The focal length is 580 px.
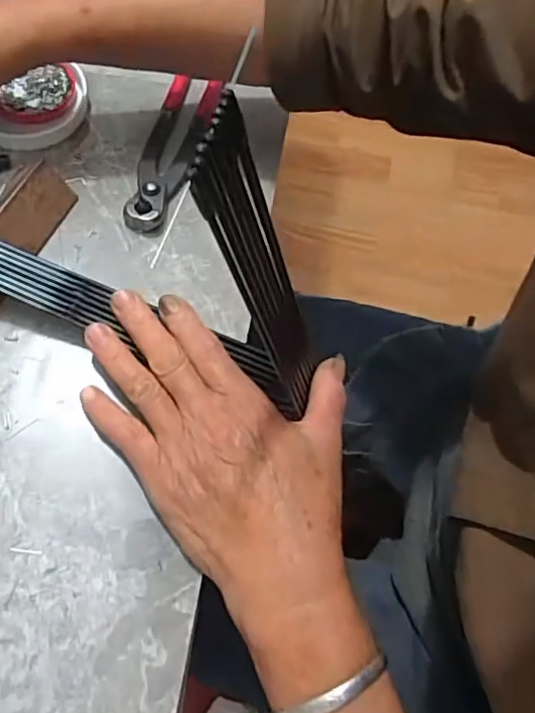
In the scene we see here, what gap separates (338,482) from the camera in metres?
0.311

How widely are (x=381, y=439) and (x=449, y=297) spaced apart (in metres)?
0.883

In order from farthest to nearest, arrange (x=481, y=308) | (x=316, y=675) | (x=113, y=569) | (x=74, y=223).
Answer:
(x=481, y=308), (x=74, y=223), (x=113, y=569), (x=316, y=675)

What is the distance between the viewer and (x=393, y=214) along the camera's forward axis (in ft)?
4.627

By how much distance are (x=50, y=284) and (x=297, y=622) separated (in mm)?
214

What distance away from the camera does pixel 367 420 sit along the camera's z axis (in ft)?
1.932

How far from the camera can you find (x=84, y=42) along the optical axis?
310mm

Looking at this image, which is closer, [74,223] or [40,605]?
[40,605]

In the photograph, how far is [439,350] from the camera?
0.600 metres

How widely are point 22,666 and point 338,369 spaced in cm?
21.9

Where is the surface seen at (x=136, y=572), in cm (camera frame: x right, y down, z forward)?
(-6.8, 10.6, 30.0)

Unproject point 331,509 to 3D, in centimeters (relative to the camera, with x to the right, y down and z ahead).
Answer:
(2.8, 7.1, 30.0)

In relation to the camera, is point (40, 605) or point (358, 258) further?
point (358, 258)

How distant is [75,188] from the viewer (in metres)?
0.373

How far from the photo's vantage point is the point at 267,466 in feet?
0.959

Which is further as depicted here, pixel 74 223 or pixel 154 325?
pixel 74 223

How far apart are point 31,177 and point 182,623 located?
0.882 feet

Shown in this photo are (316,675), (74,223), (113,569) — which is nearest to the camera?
(316,675)

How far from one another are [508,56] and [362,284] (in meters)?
1.149

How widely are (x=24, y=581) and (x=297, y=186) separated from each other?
1.235m

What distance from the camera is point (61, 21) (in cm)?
29.7

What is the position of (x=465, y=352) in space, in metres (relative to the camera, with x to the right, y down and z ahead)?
(0.182, -0.009, 0.599)

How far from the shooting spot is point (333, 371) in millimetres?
344
